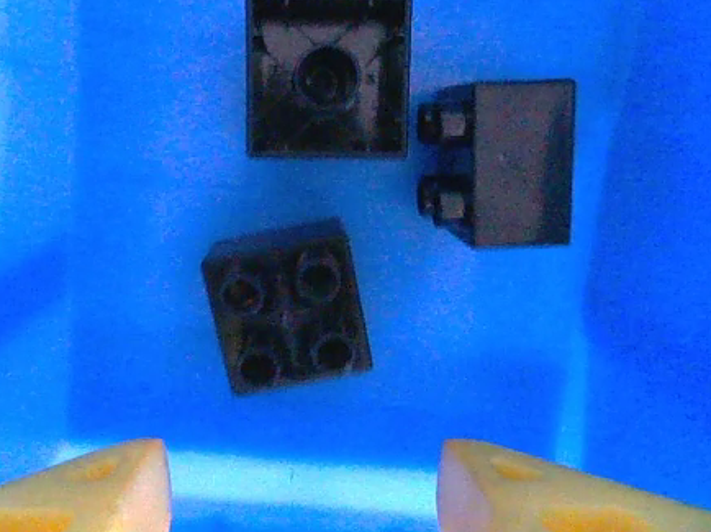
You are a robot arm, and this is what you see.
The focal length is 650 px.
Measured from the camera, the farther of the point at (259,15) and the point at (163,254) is the point at (163,254).
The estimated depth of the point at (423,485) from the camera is 16.5 cm.
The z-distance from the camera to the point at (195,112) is 14.4 cm.
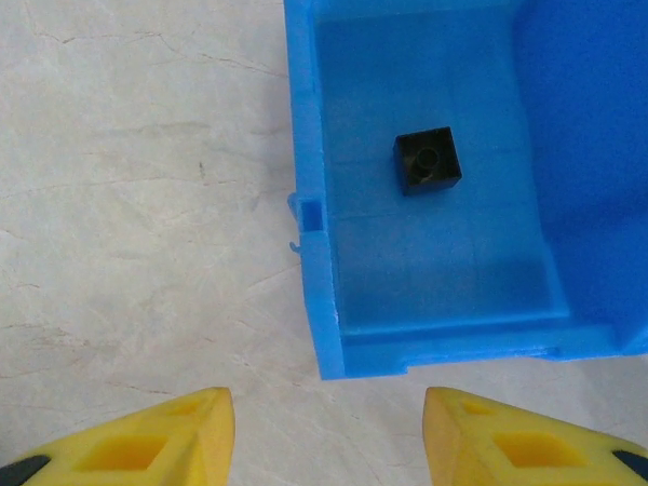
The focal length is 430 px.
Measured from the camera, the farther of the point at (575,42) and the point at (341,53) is the point at (341,53).
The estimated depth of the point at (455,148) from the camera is 24.4 cm.
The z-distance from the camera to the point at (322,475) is 24.2 cm.
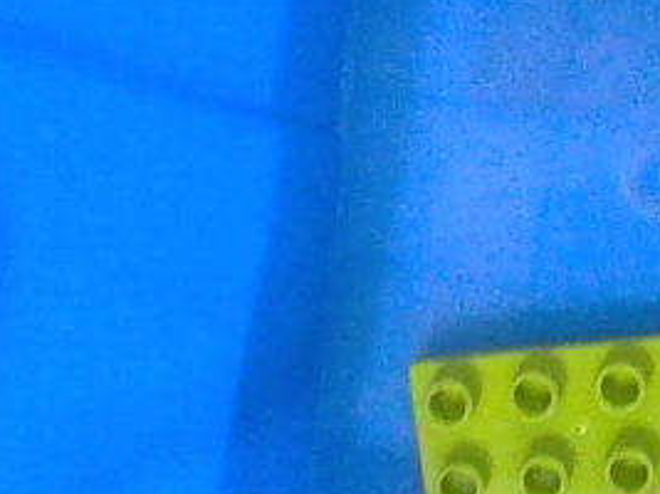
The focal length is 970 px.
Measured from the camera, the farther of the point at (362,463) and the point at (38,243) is the point at (362,463).
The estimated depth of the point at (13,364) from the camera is 11.1 cm.
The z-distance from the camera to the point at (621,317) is 18.2 cm.
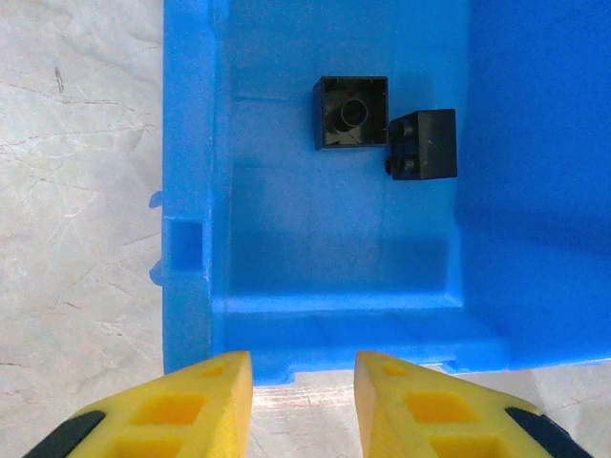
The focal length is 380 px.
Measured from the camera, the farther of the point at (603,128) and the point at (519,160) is the point at (519,160).
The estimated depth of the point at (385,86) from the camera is 17.7 cm.
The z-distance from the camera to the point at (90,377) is 19.1 cm.
